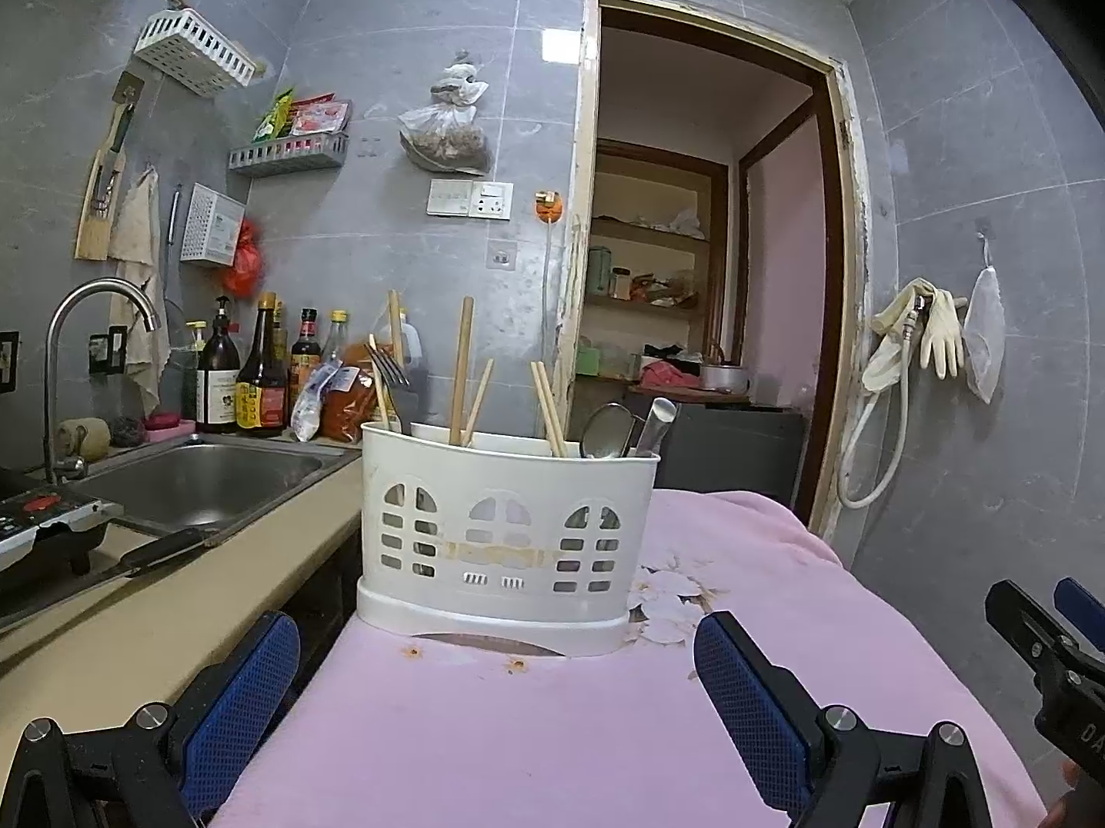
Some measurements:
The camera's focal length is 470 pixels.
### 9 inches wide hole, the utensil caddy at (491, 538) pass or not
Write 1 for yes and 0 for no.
1

